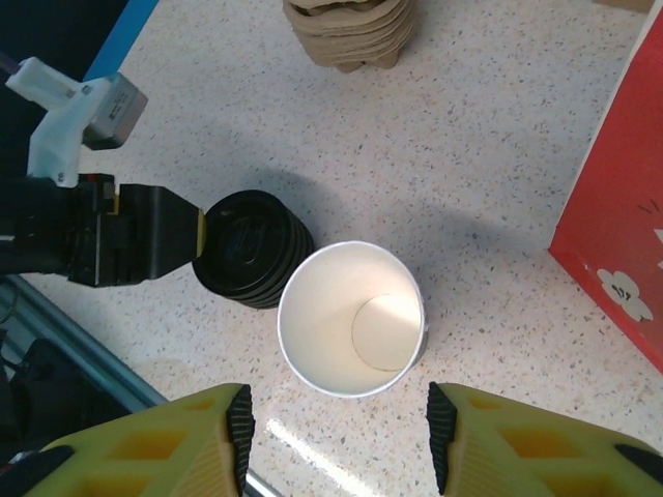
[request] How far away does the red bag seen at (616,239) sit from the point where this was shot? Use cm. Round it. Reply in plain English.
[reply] The red bag seen at (616,239) is at a depth of 20 cm.
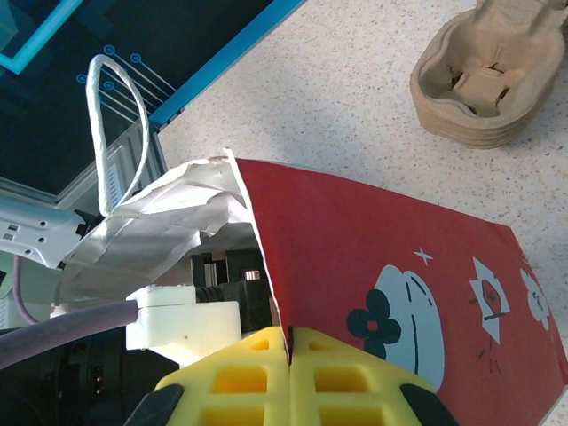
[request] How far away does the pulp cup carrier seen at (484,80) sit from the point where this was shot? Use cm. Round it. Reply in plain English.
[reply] The pulp cup carrier seen at (484,80) is at a depth of 33 cm.
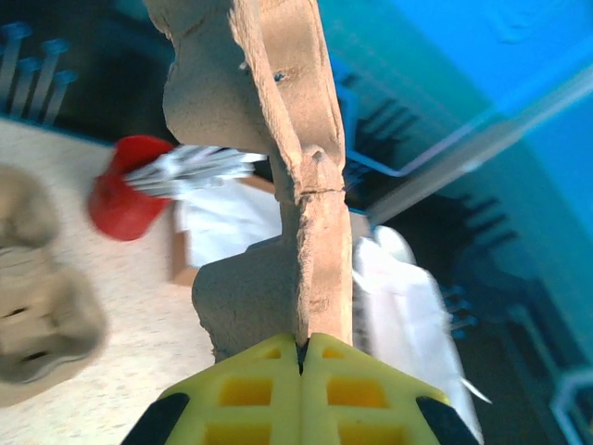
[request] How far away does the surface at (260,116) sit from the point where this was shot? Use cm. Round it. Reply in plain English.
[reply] The surface at (260,116) is at a depth of 9 cm.
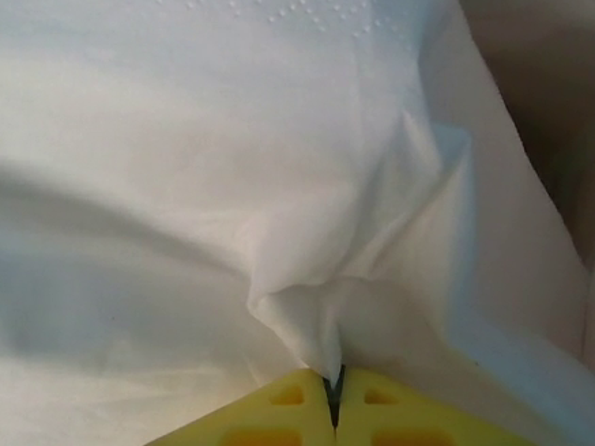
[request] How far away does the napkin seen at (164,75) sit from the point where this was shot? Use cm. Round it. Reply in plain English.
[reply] The napkin seen at (164,75) is at a depth of 11 cm.
